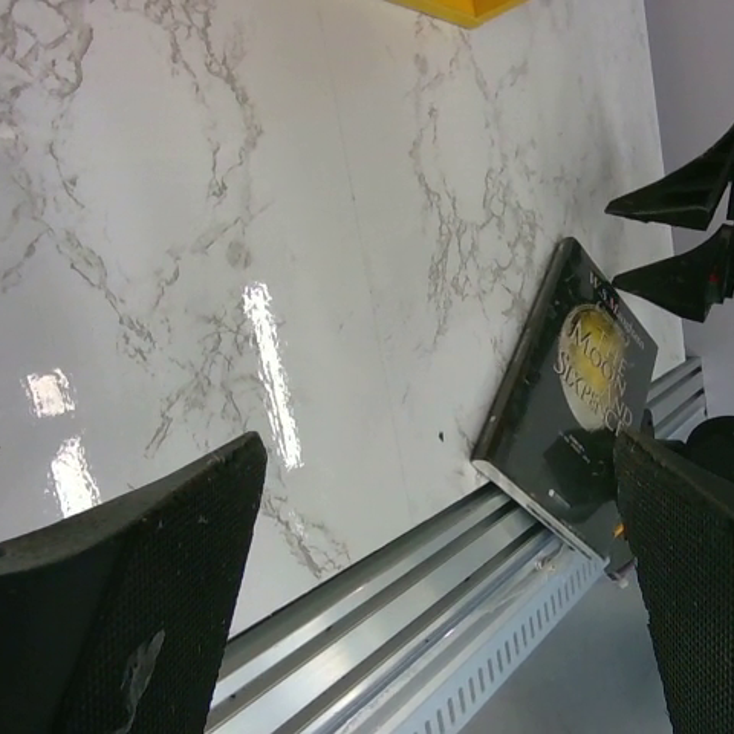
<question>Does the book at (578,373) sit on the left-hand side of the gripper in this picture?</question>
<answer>nope</answer>
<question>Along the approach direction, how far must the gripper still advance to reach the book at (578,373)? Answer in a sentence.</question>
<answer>The forward distance from the fingertips along the gripper's axis to the book at (578,373) is 21.6 centimeters.</answer>
